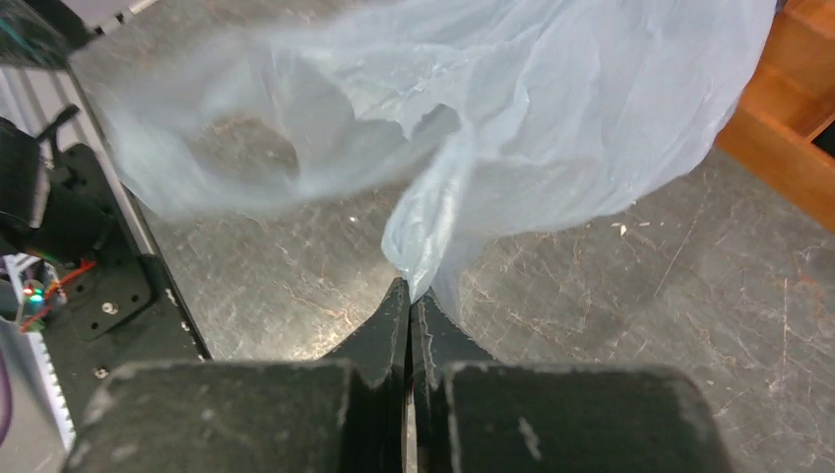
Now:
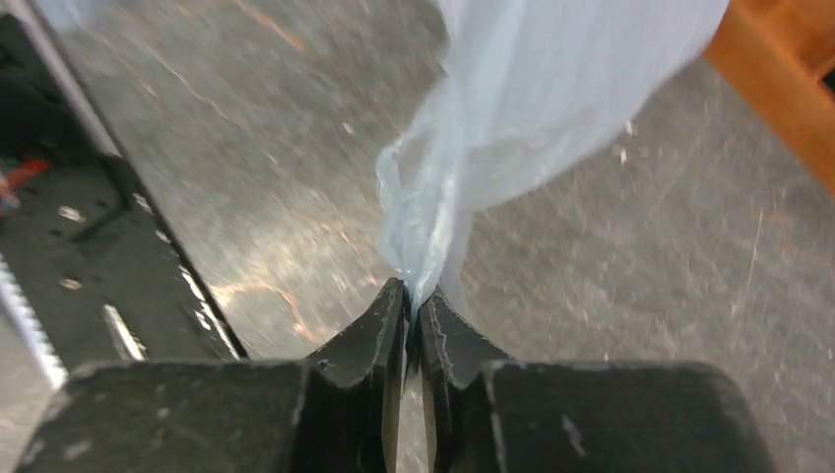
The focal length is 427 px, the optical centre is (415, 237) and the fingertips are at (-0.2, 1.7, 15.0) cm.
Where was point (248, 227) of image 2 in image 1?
[260, 314]
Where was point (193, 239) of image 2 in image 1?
[210, 328]
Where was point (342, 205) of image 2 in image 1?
[346, 291]
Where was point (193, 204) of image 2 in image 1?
[213, 295]
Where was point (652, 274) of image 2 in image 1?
[668, 350]
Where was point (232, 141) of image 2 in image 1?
[250, 236]
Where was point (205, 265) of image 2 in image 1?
[219, 352]
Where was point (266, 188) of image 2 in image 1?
[278, 278]
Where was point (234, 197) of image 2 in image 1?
[249, 287]
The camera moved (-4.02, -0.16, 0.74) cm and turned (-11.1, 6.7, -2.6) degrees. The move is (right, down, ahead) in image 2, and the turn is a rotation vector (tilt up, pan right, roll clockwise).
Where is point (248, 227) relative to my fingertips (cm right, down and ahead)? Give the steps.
Match in image 1: (260, 314)
Lens distortion: small
Without the rotation = (260, 314) rotated by (11.1, -6.7, 2.6) degrees = (202, 224)
Shift in x = 202 - 248 = -46 px
Pixels from centre = 202 - 415 = -213 px
Depth = (focal length * move right - pixels from centre * move ahead) / shift = (427 * (-4.02) - (-213) * 0.74) / (-46) = (-1716.54 - (-157.62)) / (-46) = -1558.92 / (-46) = 33.9 cm
Right of the camera = (x - centre x) * depth / focal length = (248 - 415) * 33.9 / 427 = -13.3 cm
Down from the camera = (y - centre y) * depth / focal length = (227 - 237) * 33.9 / 427 = -0.8 cm
Offset = (right, down, depth) - fingertips = (-13.3, -0.8, 33.9) - (-0.2, 1.7, 15.0) = (-13.1, -2.5, 18.9) cm
Would closing now pinch that exact spot? no
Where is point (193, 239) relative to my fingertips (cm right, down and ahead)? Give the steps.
Match in image 1: (210, 328)
Lens distortion: small
Without the rotation = (210, 328) rotated by (11.1, -6.7, 2.6) degrees = (147, 236)
Shift in x = 147 - 193 = -46 px
Pixels from centre = 147 - 415 = -268 px
Depth = (focal length * move right - pixels from centre * move ahead) / shift = (427 * (-4.02) - (-268) * 0.74) / (-46) = (-1716.54 - (-198.32)) / (-46) = -1518.22 / (-46) = 33.0 cm
Right of the camera ~ -17.3 cm
Down from the camera ~ 0.2 cm
Offset = (right, down, depth) - fingertips = (-17.3, 0.2, 33.0) - (-0.2, 1.7, 15.0) = (-17.1, -1.5, 18.0) cm
Would closing now pinch that exact spot? no
